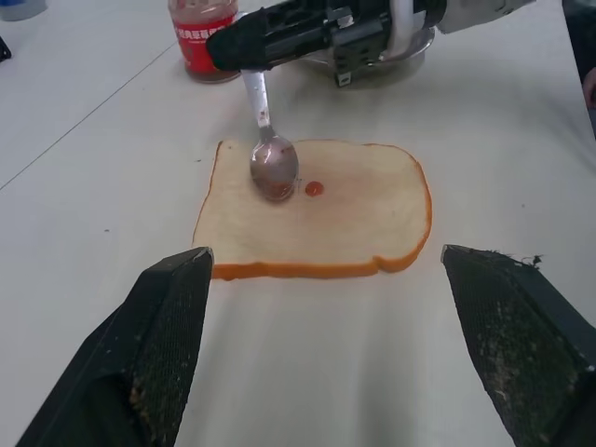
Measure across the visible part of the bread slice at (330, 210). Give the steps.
Physical size ≈ 14.4 cm
Opposite edges: (201, 210), (430, 210)
Size in pixels = 430 - 201 = 229 px
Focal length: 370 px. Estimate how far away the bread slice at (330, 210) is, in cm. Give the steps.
Depth = focal length · physical size / size in pixels = 370 · 14.4 / 229 = 23.3 cm
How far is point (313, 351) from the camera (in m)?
0.183
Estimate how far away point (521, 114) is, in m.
0.303
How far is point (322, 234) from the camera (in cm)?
22.1
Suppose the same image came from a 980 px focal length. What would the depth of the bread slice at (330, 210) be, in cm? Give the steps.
Depth = focal length · physical size / size in pixels = 980 · 14.4 / 229 = 61.6 cm
